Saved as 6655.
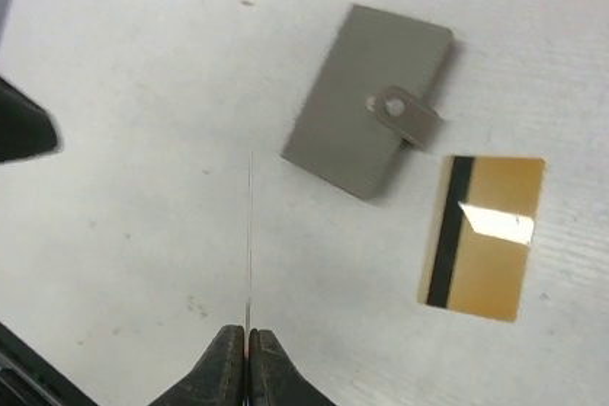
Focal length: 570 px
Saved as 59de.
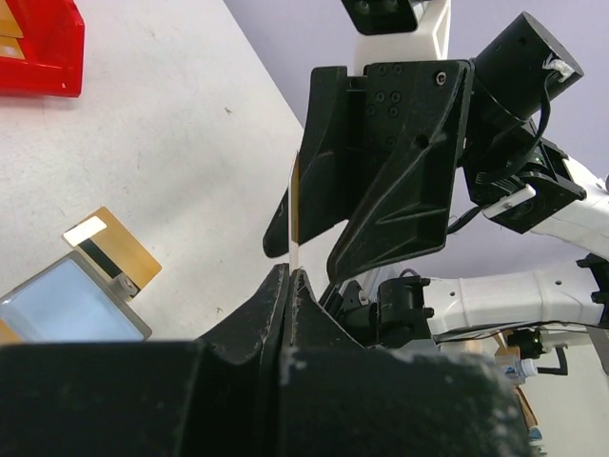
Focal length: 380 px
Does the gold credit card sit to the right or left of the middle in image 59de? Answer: Left.
